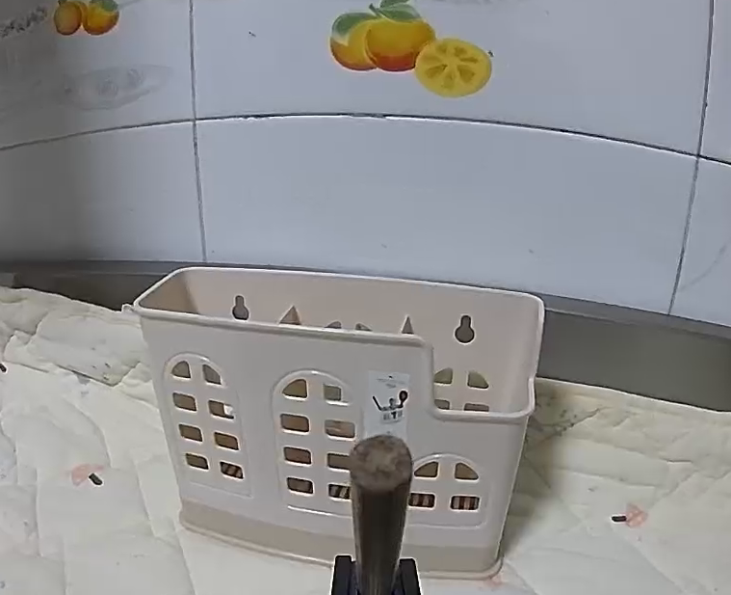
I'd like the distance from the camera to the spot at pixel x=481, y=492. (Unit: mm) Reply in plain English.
The spot at pixel x=481, y=492 appears at a camera distance of 272mm.
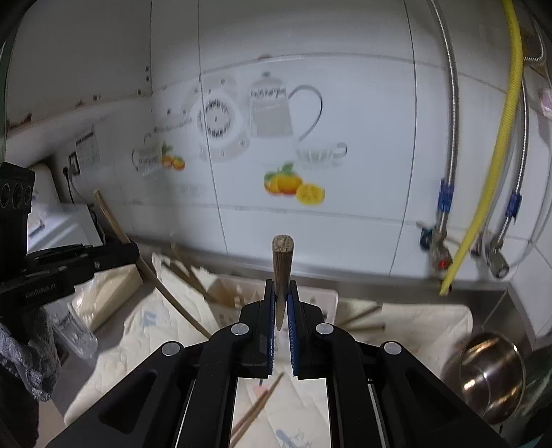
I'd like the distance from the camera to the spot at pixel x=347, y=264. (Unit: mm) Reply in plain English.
The spot at pixel x=347, y=264 appears at a camera distance of 385mm.
